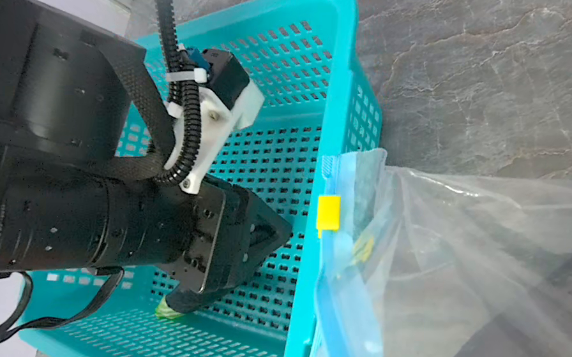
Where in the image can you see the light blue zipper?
[343, 333]

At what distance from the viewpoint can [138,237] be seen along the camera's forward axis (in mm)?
262

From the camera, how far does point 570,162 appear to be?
24.0 centimetres

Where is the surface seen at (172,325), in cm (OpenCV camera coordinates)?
(-9.7, 12.3, 39.5)

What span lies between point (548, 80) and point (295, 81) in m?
0.188

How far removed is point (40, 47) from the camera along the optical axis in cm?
20.0

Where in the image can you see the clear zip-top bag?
[558, 230]

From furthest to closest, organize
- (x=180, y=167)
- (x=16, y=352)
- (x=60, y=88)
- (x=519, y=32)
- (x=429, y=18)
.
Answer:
(x=16, y=352)
(x=429, y=18)
(x=519, y=32)
(x=180, y=167)
(x=60, y=88)

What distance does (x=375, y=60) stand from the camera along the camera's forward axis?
36.2cm

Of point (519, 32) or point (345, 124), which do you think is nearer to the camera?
point (345, 124)

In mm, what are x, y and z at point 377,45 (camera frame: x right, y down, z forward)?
(81, -106, 364)

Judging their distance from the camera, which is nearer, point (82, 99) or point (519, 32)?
point (82, 99)

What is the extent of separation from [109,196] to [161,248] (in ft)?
0.152

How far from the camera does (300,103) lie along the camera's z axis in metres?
0.378

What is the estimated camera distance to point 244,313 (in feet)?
1.240

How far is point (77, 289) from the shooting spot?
0.441 m

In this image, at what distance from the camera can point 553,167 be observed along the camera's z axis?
9.68 inches

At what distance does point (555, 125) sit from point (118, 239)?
0.268 meters

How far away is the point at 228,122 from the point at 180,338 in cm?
18.2

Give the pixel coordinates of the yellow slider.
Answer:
[327, 213]
